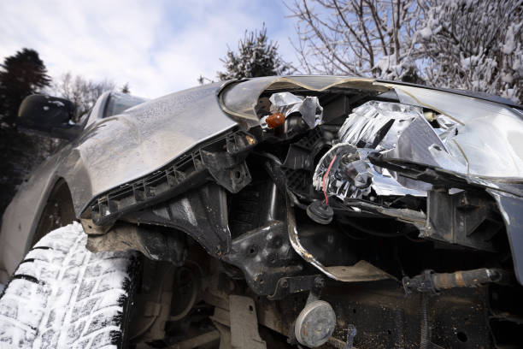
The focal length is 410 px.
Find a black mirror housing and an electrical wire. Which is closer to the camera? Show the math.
Black mirror housing: at (48, 115), depth ≈ 149.1 cm
Electrical wire: at (325, 177), depth ≈ 79.1 cm
Depths: 79.1 < 149.1
Closer to the camera: electrical wire
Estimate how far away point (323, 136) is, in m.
0.85
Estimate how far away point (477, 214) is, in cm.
61.7
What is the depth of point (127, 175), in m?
0.79
